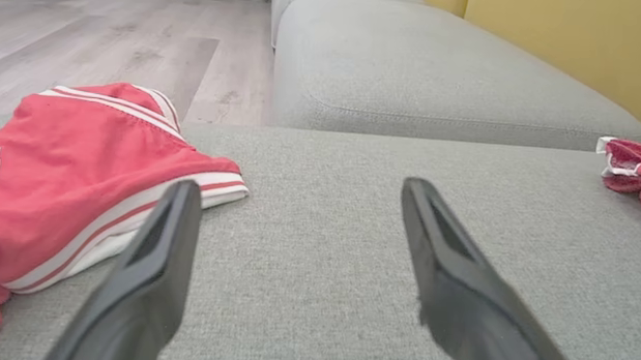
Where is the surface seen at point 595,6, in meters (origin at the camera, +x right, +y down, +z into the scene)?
(0.558, -0.353, 1.025)

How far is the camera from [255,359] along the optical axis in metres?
0.230

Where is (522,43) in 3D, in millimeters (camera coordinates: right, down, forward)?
(514, -348, 1293)

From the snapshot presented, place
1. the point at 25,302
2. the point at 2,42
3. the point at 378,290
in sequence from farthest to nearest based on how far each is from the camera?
the point at 2,42 → the point at 378,290 → the point at 25,302

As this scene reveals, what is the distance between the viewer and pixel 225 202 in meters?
0.333

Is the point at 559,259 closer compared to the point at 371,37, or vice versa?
the point at 559,259

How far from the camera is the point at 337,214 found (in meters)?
0.339

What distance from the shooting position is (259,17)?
3052 mm

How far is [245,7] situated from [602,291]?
3270mm

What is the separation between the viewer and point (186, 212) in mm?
93

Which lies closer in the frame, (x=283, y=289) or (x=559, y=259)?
(x=283, y=289)

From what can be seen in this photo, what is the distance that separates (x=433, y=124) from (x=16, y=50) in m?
1.800

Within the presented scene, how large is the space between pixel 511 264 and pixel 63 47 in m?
2.087

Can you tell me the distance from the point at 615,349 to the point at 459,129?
0.477 meters

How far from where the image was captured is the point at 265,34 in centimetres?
260.2

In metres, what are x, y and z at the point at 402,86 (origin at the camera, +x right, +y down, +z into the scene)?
(0.120, -0.139, 0.750)

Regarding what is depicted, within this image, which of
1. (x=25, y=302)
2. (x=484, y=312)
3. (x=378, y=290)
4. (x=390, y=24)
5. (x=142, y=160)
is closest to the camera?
(x=484, y=312)

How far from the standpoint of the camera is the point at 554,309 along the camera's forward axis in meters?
0.280

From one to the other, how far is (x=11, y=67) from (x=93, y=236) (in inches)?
69.05

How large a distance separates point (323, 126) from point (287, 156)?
295 millimetres

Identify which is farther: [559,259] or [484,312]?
[559,259]

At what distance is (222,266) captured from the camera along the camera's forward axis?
0.280m

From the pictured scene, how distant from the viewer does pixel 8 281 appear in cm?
22.8
